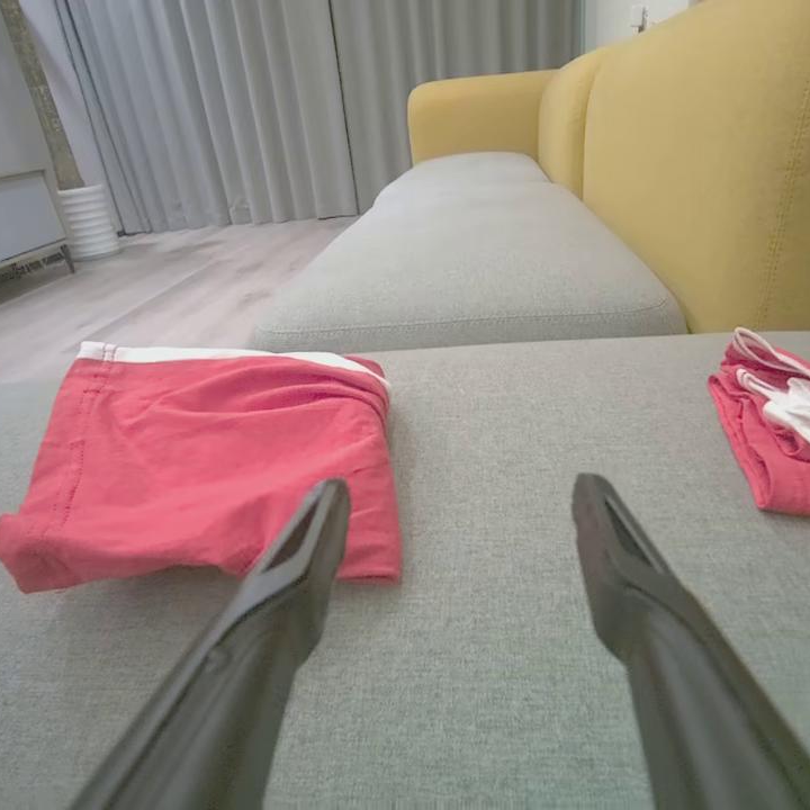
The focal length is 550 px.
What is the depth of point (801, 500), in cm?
23.8
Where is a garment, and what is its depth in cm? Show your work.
Pixel: (199, 434)
Endpoints: (34, 468), (388, 458)
Apparent size = sqrt((388 - 34)**2 + (468 - 458)**2) = 354 px
Actual size ~ 15.1 cm
Distance from the camera = focal length * actual size / apparent size = 550 * 15.1 / 354 = 23.5 cm
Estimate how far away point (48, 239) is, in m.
2.650
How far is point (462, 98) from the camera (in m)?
2.592
